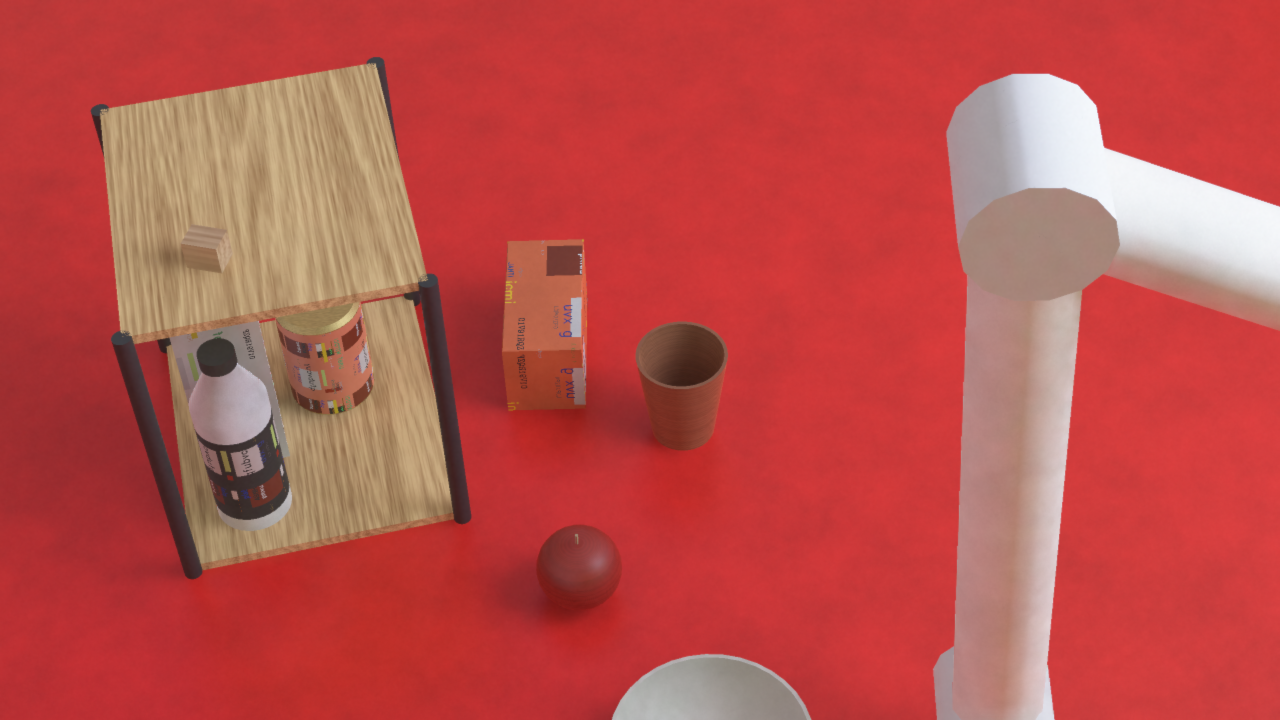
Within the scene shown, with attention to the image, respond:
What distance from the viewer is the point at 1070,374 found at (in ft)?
3.947

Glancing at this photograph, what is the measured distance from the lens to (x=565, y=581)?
64.92 inches

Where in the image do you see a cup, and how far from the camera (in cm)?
(680,366), 181.0 cm

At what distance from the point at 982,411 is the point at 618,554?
0.520 m

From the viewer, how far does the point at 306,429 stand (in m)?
1.822

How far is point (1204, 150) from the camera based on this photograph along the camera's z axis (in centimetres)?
204.9

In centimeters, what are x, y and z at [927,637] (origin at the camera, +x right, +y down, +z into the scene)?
(23.1, 22.3, 166.4)

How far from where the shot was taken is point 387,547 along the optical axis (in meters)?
1.742

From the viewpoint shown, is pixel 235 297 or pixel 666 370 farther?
pixel 666 370

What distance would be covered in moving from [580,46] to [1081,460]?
0.730 metres

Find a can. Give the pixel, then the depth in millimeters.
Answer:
(327,358), 1776 millimeters

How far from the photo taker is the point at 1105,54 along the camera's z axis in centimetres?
215.4

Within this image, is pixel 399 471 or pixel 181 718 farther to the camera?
pixel 399 471

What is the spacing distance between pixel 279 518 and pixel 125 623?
0.501ft

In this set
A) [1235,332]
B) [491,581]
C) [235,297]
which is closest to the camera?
[235,297]

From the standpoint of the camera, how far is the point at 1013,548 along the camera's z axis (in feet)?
4.255

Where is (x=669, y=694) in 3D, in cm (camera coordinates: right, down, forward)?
(2.3, 25.9, 160.5)

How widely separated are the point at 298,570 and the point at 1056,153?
2.855 ft

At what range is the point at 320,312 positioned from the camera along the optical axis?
5.791 ft
